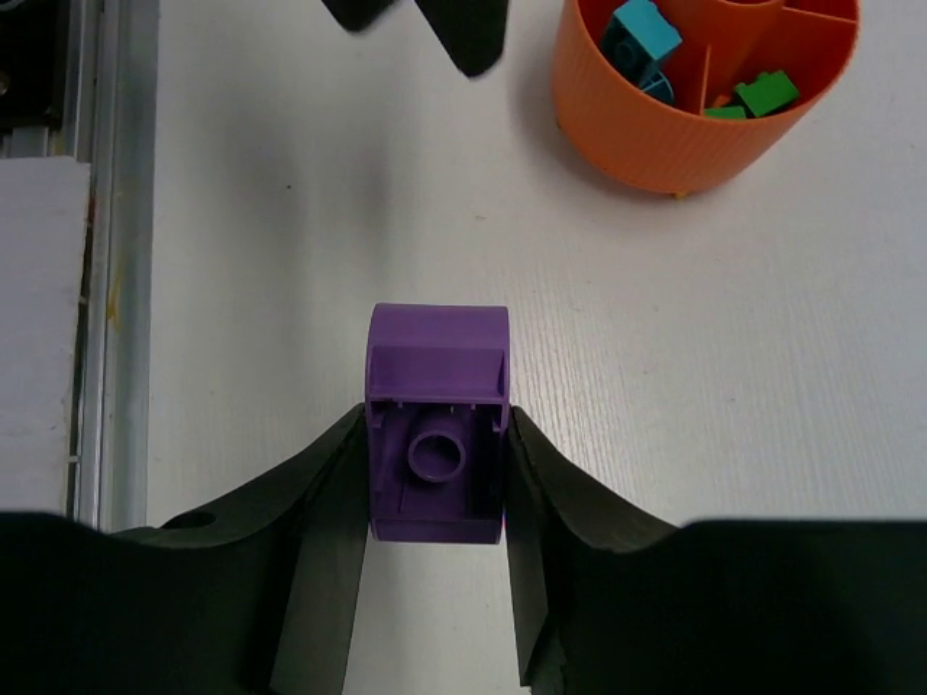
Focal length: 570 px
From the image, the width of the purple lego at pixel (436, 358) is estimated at 3.2 cm.
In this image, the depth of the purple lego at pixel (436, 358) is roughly 12.4 cm.
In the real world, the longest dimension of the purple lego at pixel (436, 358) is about 5.5 cm.
